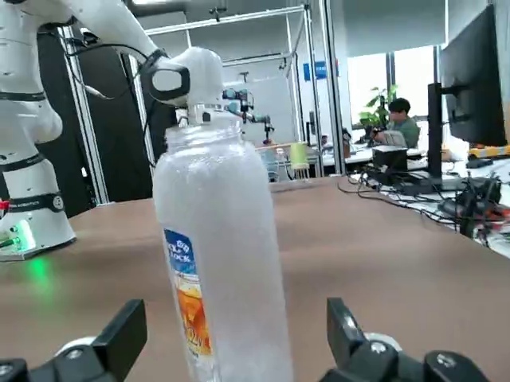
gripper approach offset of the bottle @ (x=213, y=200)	5.3 cm
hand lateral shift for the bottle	2.0 cm to the left
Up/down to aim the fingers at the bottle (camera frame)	Up
